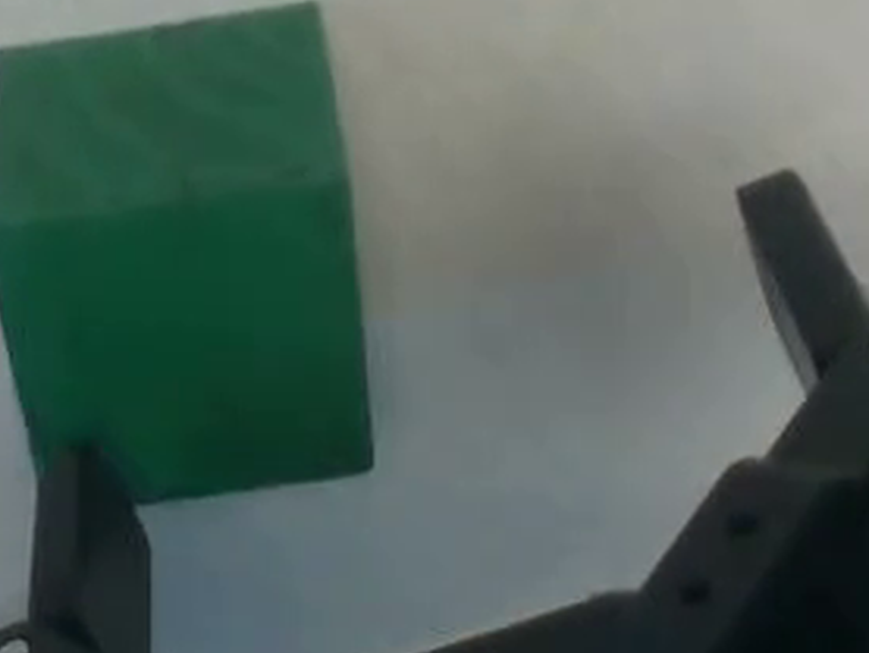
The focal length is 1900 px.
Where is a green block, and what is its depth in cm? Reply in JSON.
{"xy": [164, 193], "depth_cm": 24.4}
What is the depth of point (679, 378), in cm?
32.2
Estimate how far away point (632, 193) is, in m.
0.299
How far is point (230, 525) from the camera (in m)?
0.341
